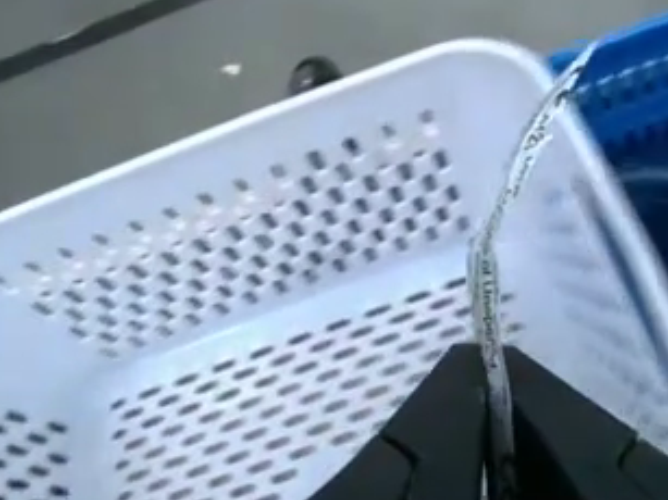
Could you tell me how far apart pixel (244, 496) and the white basket seen at (155, 307) really are? Tell me briefly.
Straight line: 68 mm.
When you look at this picture and think about how far things are from the camera, which would you say is nearer, the white basket seen at (155, 307) or pixel (625, 316)? Tell me briefly.
Should be pixel (625, 316).
how far away is pixel (353, 331) from pixel (625, 316)
Tell me briefly.
Around 112 mm.
does the camera sit more than 100 mm from pixel (244, 496)
Yes or no?
yes
depth from camera for pixel (666, 135)
Tell me briefly.
It's about 221 mm away.
Compute the depth of pixel (312, 298) in camera coordinates. Tell me briefly.
It's 249 mm away.
